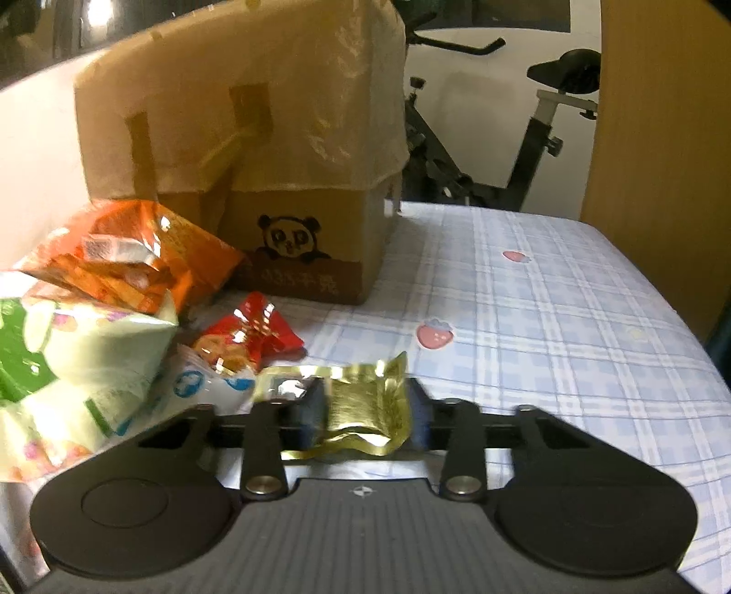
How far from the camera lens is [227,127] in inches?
7.49

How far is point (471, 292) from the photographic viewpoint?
273 mm

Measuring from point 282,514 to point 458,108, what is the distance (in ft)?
4.94

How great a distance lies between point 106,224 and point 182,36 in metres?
0.13

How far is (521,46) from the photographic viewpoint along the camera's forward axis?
0.88 m

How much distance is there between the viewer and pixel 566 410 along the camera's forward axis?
16.7cm

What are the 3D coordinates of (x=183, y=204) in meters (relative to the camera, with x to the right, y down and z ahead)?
(-0.137, -0.075, 0.228)

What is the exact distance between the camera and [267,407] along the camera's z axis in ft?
0.30

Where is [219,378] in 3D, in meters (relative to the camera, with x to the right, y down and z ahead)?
(-0.070, 0.036, 0.152)

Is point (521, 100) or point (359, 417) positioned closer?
point (359, 417)

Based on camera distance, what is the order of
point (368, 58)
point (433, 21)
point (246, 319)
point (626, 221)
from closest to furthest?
point (368, 58) < point (246, 319) < point (626, 221) < point (433, 21)

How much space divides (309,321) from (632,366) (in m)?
0.24

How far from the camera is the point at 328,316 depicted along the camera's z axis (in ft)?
0.81

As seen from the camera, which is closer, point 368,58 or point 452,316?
point 368,58

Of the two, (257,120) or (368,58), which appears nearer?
(368,58)

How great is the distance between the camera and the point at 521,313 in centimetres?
24.8

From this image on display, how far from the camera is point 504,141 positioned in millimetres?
1129

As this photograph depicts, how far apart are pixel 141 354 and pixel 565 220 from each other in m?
0.54

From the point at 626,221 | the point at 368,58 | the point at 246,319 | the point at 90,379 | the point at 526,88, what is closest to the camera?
the point at 90,379

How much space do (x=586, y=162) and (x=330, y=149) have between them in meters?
1.07

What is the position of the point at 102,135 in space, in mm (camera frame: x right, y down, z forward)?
(-227, -147, 204)

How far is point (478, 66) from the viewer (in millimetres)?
1051

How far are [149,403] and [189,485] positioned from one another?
112mm
